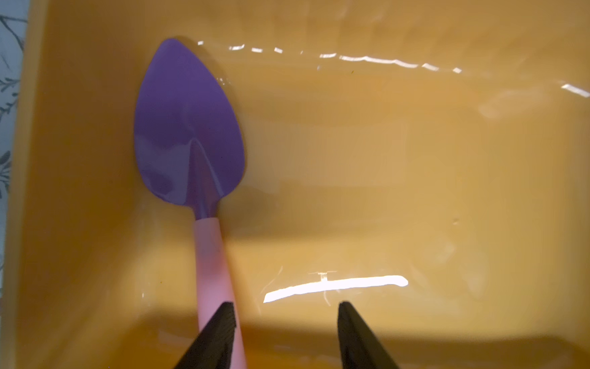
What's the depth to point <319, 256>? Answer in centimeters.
16.6 cm or so.
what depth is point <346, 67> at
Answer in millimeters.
It's 163 mm away.
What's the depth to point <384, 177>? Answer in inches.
6.6 in.
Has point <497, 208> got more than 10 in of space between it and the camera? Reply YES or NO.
NO
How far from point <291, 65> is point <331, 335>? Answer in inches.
About 7.3 in apart.
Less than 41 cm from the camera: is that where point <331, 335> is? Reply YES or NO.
YES
